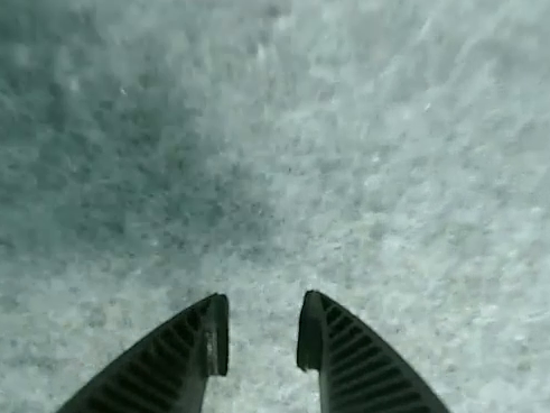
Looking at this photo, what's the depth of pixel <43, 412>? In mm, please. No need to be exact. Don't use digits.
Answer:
One hundred forty-eight millimetres.
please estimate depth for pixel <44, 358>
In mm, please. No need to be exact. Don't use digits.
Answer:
One hundred forty-four millimetres.
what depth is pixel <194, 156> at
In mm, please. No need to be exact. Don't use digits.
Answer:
One hundred thirty-eight millimetres.
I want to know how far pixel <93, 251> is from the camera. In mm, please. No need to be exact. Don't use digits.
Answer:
One hundred thirty-nine millimetres.
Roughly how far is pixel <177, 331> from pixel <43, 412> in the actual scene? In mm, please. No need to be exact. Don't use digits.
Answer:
Seventy millimetres.
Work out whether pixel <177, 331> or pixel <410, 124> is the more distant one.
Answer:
Pixel <410, 124>.
